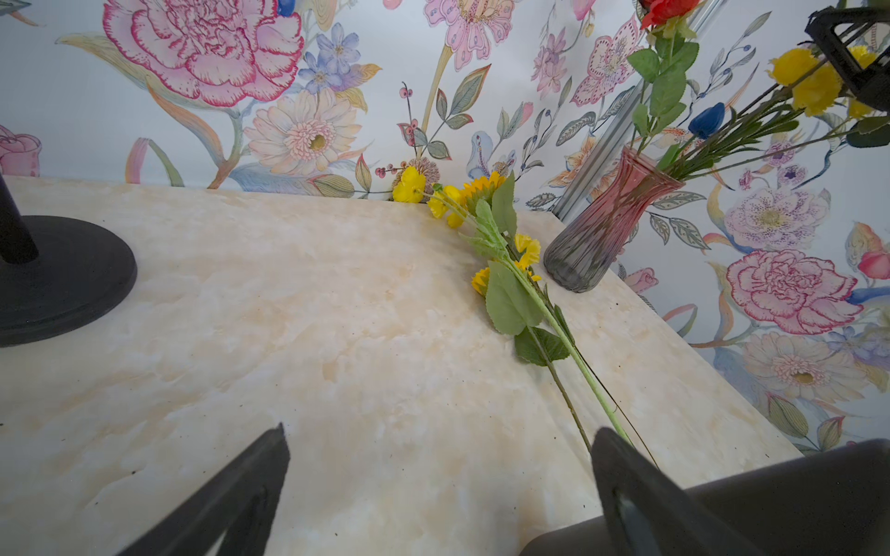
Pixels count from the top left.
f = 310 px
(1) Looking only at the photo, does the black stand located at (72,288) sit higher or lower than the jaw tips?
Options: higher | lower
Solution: higher
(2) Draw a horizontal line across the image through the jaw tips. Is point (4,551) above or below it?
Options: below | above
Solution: below
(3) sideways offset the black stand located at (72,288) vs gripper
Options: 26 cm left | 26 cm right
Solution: 26 cm left
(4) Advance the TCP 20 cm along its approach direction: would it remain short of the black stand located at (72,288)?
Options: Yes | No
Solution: No
